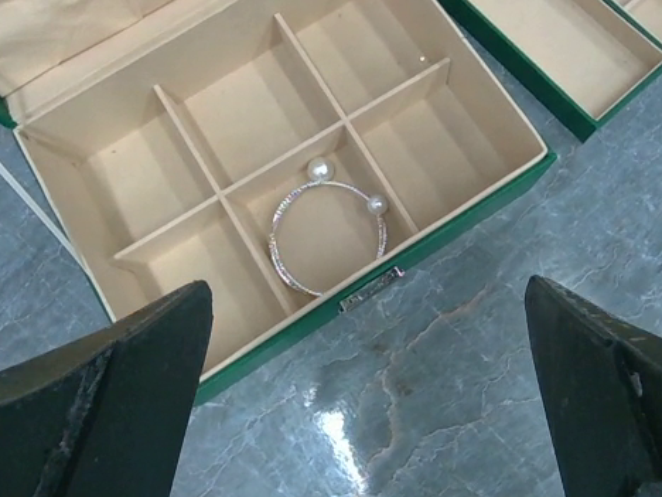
- Tell me if point column 306, row 402 is nearer to the camera than 52 cm.
= Yes.
- From this vantage point, how far off is point column 456, row 307, in cm?
= 31.6
- Guess how far point column 156, row 336 is from the lens. In cm, please.
= 11.6
- Depth-wise, point column 558, row 445 or point column 528, row 480: which comes first?
= point column 558, row 445
